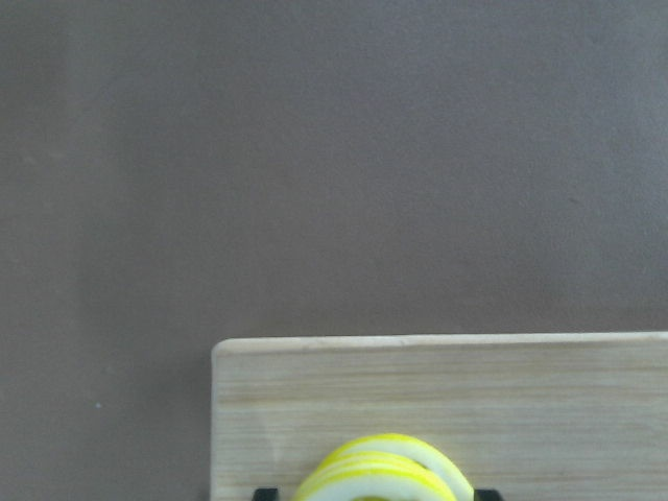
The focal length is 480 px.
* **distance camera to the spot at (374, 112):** 190 mm
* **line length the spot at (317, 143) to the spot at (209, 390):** 104 mm
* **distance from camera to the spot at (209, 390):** 183 mm
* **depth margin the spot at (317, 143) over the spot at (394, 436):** 27 mm
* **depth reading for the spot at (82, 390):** 185 mm
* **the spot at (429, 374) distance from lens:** 166 mm
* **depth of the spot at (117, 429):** 184 mm
